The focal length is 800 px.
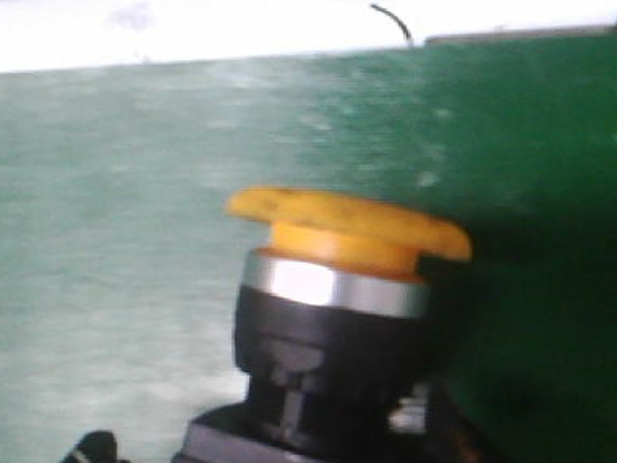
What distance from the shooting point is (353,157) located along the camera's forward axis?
0.148 m

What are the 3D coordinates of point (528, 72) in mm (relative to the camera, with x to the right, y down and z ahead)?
(39, -28, 146)

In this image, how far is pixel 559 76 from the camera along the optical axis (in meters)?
0.145

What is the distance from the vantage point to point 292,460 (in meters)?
0.096

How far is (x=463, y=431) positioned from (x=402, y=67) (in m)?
0.071

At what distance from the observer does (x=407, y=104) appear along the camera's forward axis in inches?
5.83

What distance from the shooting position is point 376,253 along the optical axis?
106 mm

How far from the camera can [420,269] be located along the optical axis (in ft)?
0.471

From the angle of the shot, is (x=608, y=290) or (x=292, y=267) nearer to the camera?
(x=292, y=267)

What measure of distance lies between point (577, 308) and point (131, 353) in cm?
8.1

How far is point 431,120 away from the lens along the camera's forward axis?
0.147m

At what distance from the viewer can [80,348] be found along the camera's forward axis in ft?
0.494

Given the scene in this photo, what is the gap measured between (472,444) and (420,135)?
0.062 metres

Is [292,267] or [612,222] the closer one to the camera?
[292,267]

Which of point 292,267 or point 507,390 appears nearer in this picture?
point 292,267

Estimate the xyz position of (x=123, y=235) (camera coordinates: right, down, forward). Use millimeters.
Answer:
(-36, 1, 152)

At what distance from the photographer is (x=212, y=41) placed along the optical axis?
163 millimetres

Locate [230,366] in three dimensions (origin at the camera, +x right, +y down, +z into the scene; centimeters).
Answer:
(-1.4, 2.5, 14.7)
